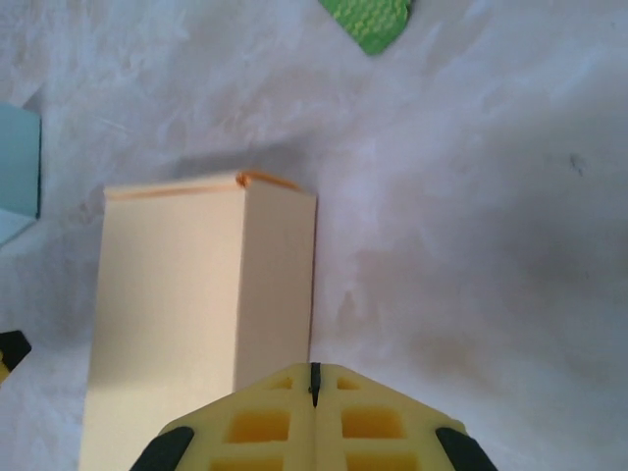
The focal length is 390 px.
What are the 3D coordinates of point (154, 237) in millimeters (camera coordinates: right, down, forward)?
(-70, -1, 170)

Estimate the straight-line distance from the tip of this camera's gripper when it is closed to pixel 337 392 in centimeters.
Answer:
1.9

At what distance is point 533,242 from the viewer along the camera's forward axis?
12.4 cm

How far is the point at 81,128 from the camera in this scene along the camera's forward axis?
1.055 feet

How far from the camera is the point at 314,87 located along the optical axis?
18.2 centimetres

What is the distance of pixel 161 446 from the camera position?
0.06 m

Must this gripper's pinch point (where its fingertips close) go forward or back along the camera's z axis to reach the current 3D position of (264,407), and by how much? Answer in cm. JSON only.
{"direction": "back", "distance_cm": 2.3}

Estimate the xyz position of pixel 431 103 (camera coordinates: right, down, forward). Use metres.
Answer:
(0.045, -0.053, 0.148)

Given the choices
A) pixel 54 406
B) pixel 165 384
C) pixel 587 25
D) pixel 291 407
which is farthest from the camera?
pixel 54 406

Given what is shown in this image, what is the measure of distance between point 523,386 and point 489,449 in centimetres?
2.4

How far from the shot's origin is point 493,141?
134 mm

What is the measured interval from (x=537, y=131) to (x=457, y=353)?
0.259ft

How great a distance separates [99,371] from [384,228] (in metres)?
0.15

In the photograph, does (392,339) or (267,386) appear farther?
(392,339)

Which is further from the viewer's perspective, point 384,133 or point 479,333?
point 384,133

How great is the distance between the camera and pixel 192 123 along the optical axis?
234 mm

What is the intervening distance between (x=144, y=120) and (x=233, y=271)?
0.18 metres

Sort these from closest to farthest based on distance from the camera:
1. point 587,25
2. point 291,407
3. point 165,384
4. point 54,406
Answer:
point 291,407, point 587,25, point 165,384, point 54,406

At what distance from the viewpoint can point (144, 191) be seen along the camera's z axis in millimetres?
177

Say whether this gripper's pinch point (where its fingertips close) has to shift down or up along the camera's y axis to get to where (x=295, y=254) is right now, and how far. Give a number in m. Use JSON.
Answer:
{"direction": "up", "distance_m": 0.029}

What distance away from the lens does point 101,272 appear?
0.642 feet

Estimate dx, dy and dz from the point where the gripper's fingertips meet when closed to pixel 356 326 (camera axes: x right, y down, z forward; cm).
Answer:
(1.7, 0.0, 6.3)

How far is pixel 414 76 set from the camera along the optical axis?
153 millimetres

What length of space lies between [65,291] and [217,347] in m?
0.23

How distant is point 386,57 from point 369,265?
0.287 feet

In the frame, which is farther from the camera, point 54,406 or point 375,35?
point 54,406

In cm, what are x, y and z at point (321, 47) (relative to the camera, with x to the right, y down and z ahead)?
(0.3, -9.1, 18.2)
